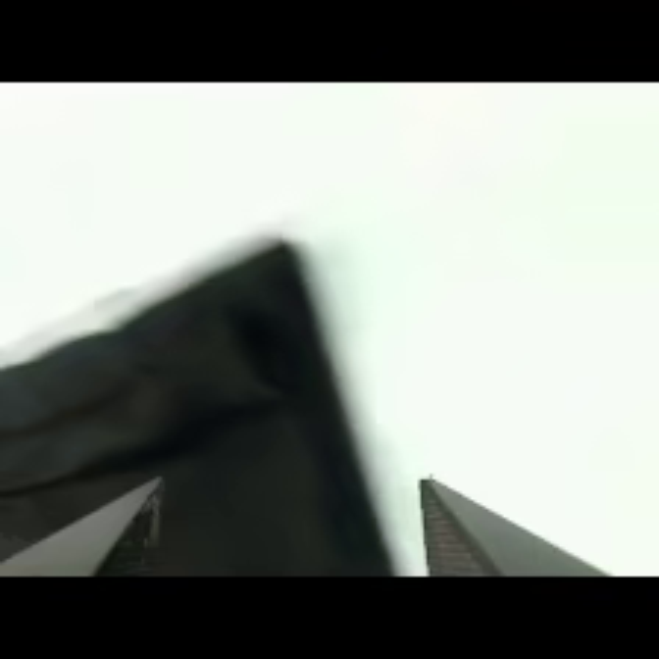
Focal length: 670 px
### between pixel (295, 522) and pixel (598, 372) which is further from camera
pixel (295, 522)

### Is it pixel (295, 298) or pixel (122, 380) that's farther from the camera?
pixel (122, 380)

### For this image, determine the depth of pixel (172, 198). (in centimetres) Just the number.
28.4

### I'd like the distance from the camera to pixel (163, 230). (in centimetres) Just the number.
28.9

### distance from camera to pixel (478, 107)? (in centimetres) Just the number.
19.2

### What is the distance between pixel (598, 372) and pixel (172, 198), measured point to point? (in centimetres) Just the number.
18.0

